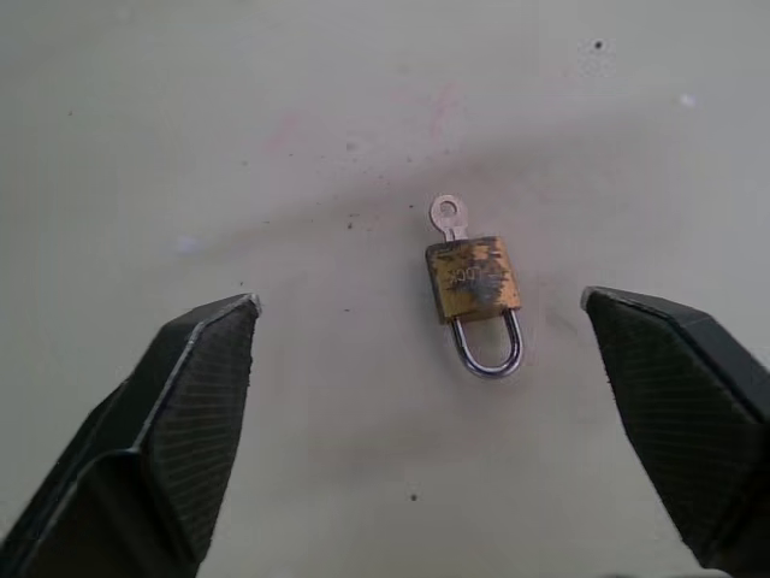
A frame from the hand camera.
Q1. how wide the brass padlock is in centimetres? Return JSON.
A1. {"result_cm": 2.3}

